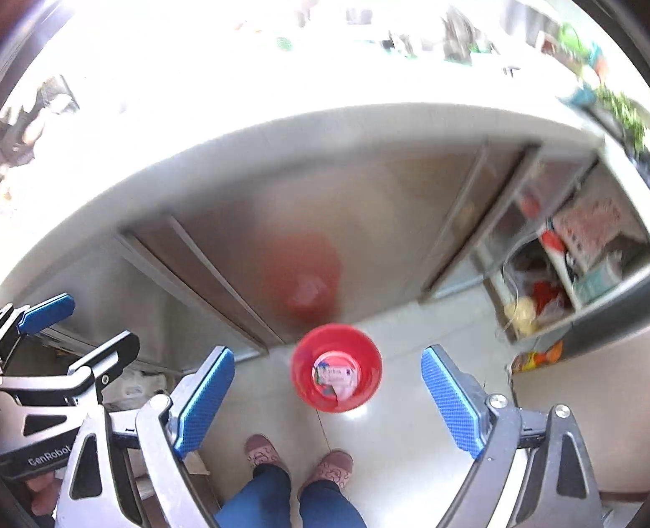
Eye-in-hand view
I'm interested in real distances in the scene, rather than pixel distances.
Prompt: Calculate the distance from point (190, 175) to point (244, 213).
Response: approximately 8.6 centimetres

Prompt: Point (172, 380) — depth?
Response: approximately 68.3 centimetres

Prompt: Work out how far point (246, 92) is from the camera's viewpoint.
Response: approximately 17.8 centimetres

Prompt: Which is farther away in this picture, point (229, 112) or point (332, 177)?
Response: point (332, 177)

